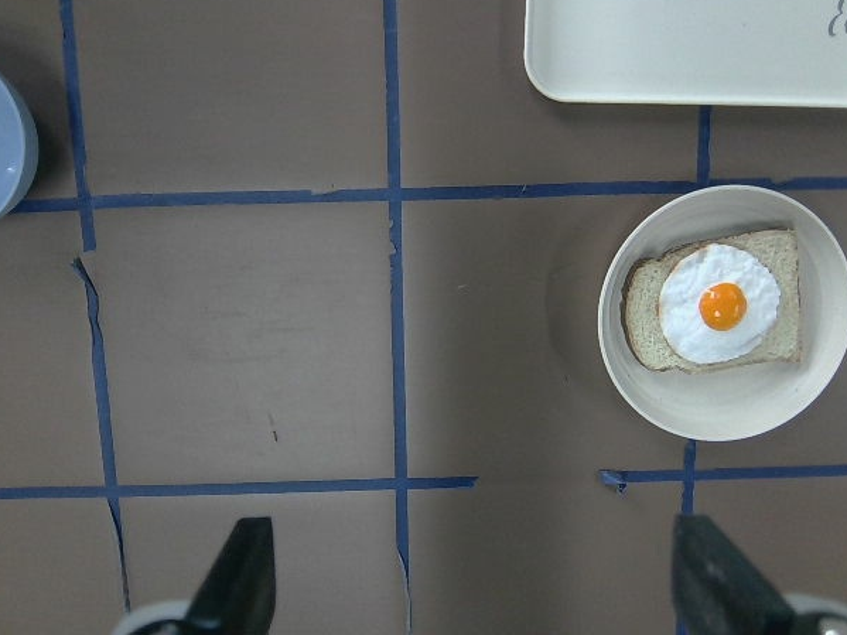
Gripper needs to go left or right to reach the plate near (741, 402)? Right, judging by the image.
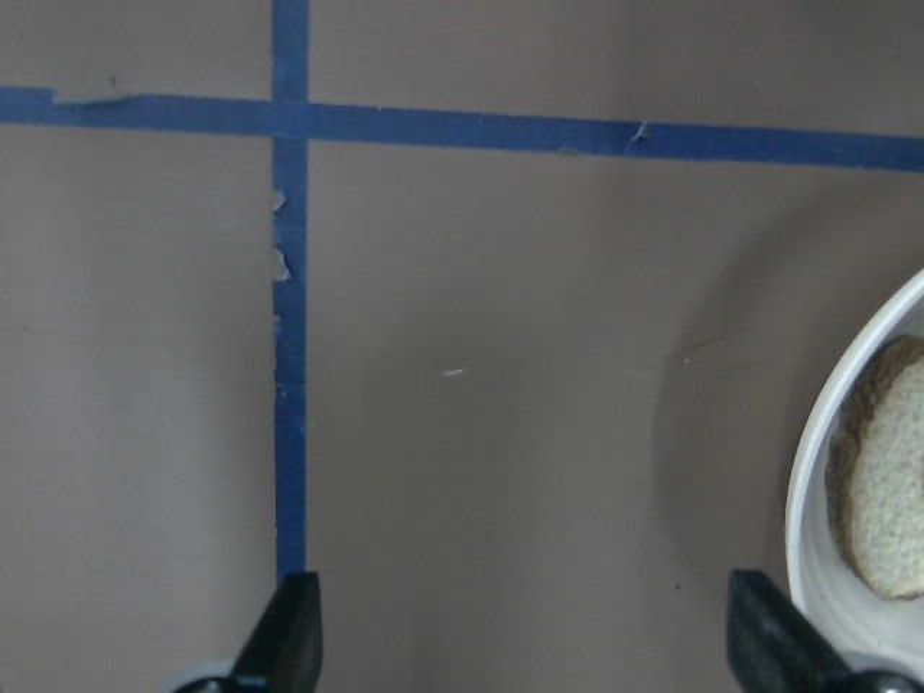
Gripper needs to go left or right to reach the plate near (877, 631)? Right, judging by the image.
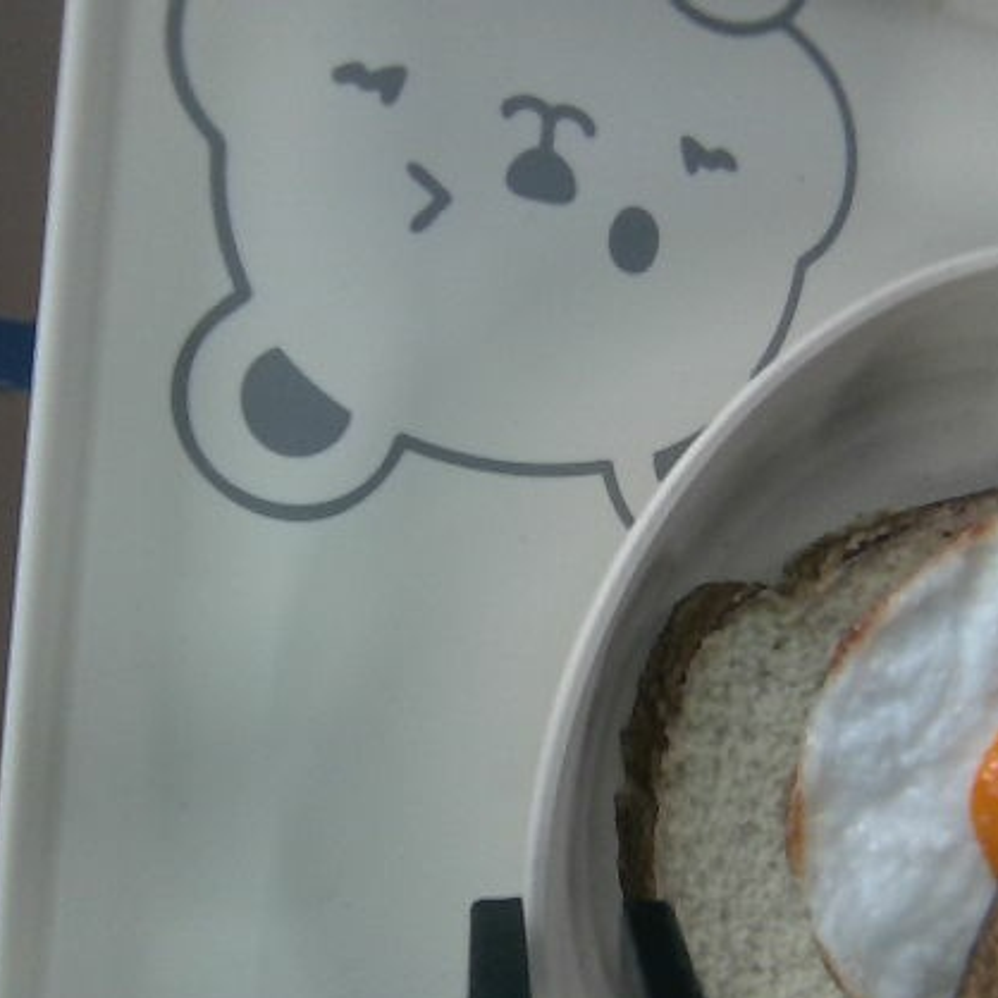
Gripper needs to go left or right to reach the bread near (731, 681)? Right, judging by the image.
